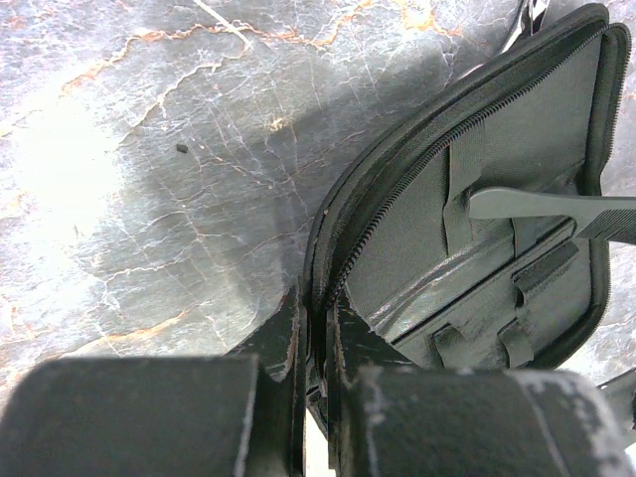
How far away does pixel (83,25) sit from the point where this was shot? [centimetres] 12.5 centimetres
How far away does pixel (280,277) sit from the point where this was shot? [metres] 0.186 metres
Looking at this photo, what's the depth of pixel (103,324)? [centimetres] 16.0 centimetres
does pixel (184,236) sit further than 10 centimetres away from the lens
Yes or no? Yes
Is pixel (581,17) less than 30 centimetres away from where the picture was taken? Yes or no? Yes
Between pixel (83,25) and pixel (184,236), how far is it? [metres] 0.080 metres
